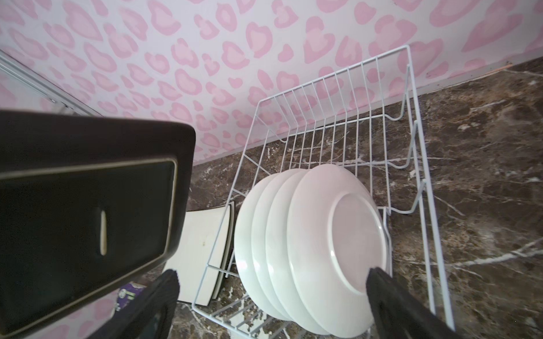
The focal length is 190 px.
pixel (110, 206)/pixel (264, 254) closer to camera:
pixel (110, 206)
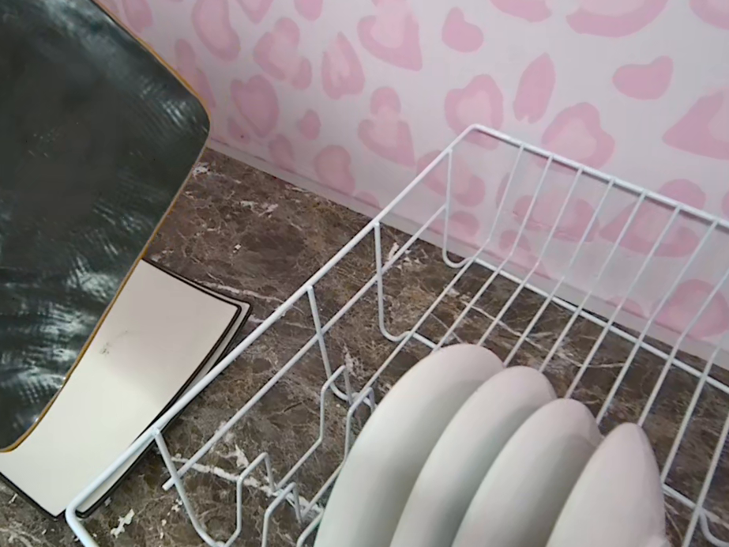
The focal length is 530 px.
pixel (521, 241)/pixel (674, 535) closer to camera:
pixel (674, 535)
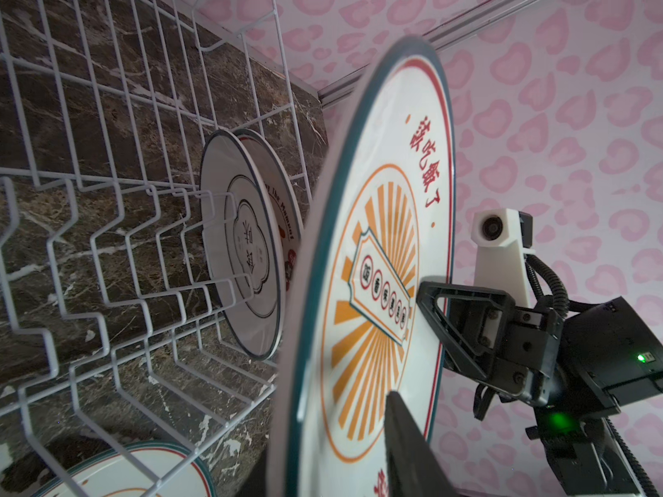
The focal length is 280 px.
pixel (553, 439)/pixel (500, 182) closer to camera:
pixel (553, 439)
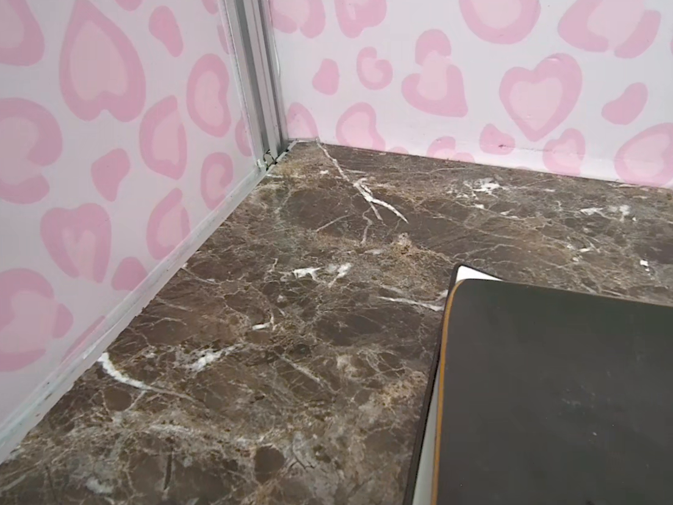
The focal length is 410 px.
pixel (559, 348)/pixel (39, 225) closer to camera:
pixel (559, 348)
